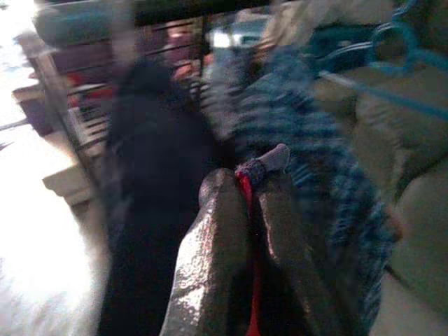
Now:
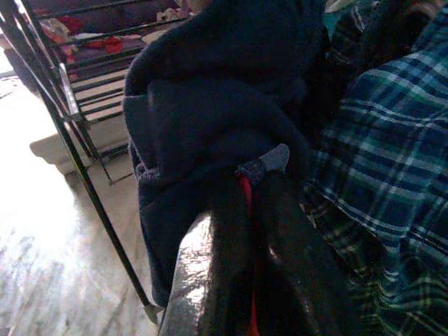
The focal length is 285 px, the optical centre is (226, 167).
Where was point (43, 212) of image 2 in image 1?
[52, 239]
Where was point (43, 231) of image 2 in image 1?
[51, 255]
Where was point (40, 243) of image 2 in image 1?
[49, 266]
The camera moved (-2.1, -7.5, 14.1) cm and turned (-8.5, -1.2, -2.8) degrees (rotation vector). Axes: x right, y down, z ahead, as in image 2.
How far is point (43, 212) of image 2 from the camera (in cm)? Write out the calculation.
Match in image 1: (52, 239)
Lens distortion: small
Corrected for the turn = (52, 239) rotated by (8.5, 1.2, 2.8) degrees = (62, 187)
Shift in y = 187 - 212 = -25 px
Pixels from centre = 187 - 167 = 20 px
Depth = (focal length * move down - pixels from centre * move ahead) / shift = (285 * (-7.5) - 20 * 14.1) / (-25) = (-2137.5 - 282) / (-25) = -2419.5 / (-25) = 96.8 cm
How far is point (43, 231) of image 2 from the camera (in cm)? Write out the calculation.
Match in image 1: (51, 255)
Lens distortion: small
Corrected for the turn = (51, 255) rotated by (8.5, 1.2, 2.8) degrees = (62, 202)
Shift in y = 202 - 231 = -29 px
Pixels from centre = 202 - 167 = 35 px
Depth = (focal length * move down - pixels from centre * move ahead) / shift = (285 * (-7.5) - 35 * 14.1) / (-29) = (-2137.5 - 493.5) / (-29) = -2631 / (-29) = 90.7 cm
